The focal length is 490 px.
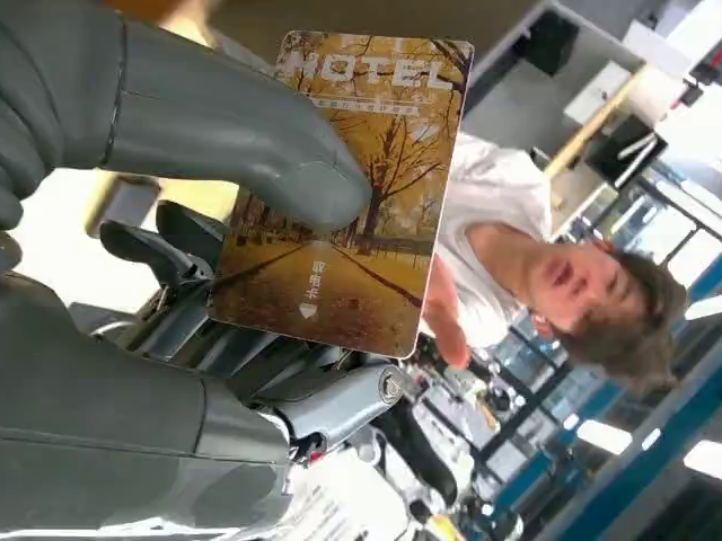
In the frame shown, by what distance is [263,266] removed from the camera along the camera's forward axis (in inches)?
5.10

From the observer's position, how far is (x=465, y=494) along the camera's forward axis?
6.286ft

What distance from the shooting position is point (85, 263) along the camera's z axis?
0.50 m

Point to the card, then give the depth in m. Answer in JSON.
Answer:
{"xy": [398, 214], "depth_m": 0.123}

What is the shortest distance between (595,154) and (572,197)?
0.29 m

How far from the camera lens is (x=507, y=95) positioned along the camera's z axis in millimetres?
2764

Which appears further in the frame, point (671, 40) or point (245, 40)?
point (671, 40)

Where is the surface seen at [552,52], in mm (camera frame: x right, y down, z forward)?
(1030, -1177, 2625)

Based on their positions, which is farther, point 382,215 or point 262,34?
point 262,34

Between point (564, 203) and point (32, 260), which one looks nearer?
point (32, 260)

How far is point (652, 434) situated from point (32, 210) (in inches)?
155.01

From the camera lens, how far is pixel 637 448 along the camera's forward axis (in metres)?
3.38

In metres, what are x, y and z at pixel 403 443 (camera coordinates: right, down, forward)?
(0.165, 0.675, 1.895)

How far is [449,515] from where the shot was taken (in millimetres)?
1846

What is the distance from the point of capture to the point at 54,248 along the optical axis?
459 mm

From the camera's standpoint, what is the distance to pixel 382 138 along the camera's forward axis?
0.13m

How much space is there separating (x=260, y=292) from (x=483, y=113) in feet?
9.52

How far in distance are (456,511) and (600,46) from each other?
2.45 m
